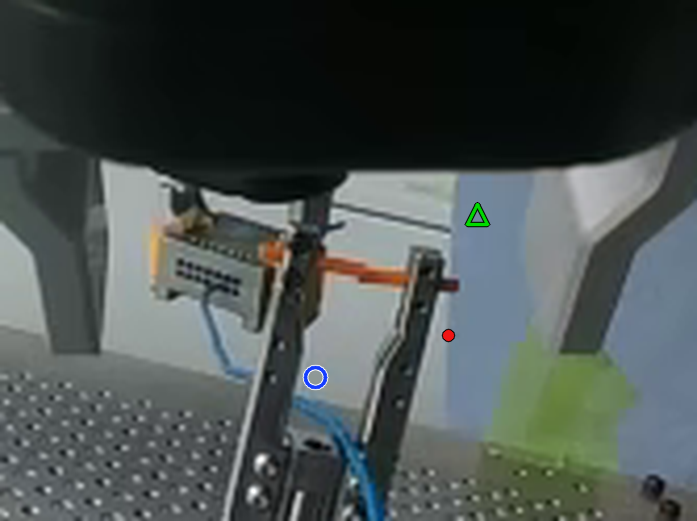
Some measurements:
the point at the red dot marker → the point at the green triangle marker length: 14.3 centimetres
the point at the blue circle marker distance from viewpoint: 113.2 centimetres
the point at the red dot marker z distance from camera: 97.1 centimetres
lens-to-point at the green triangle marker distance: 107.2 centimetres
